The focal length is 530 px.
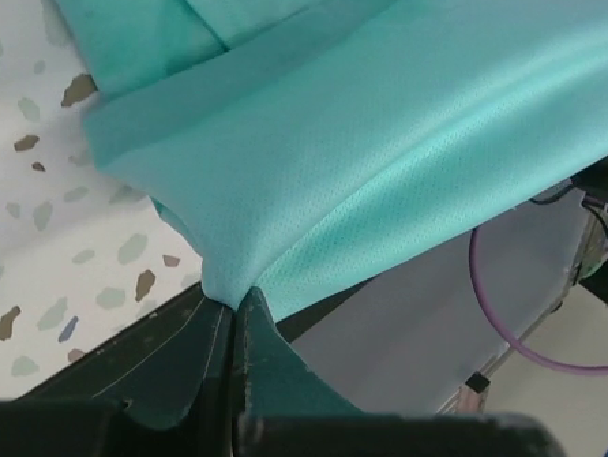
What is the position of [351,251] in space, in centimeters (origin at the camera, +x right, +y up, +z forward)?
(1.3, -0.7, 15.6)

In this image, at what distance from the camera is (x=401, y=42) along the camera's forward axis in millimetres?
190

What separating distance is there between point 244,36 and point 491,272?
519mm

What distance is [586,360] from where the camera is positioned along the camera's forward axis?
101.13 inches

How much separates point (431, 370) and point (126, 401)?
0.68 meters

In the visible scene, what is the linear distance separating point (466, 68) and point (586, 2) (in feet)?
0.23

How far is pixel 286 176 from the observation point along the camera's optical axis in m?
0.14

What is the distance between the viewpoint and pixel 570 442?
2473mm

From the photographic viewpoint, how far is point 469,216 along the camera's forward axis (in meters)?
0.17

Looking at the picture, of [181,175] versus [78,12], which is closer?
[181,175]

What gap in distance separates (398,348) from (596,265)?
68.2cm

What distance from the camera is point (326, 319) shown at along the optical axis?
44.8 centimetres

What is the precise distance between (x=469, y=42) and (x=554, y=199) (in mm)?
582

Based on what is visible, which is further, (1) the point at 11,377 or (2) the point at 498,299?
(2) the point at 498,299

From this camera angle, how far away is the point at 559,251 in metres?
0.85

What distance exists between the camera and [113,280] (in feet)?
0.91

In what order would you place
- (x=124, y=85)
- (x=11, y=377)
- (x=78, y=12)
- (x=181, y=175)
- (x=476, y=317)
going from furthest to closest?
(x=476, y=317), (x=11, y=377), (x=124, y=85), (x=78, y=12), (x=181, y=175)

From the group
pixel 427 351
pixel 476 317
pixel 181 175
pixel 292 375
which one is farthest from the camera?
pixel 476 317

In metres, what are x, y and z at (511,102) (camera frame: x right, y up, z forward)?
(0.067, 0.041, 0.175)

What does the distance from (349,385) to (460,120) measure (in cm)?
42.3

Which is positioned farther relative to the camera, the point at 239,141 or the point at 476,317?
the point at 476,317

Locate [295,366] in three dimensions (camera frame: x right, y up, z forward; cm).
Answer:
(-0.2, -2.3, 8.9)

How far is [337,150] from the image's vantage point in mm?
151
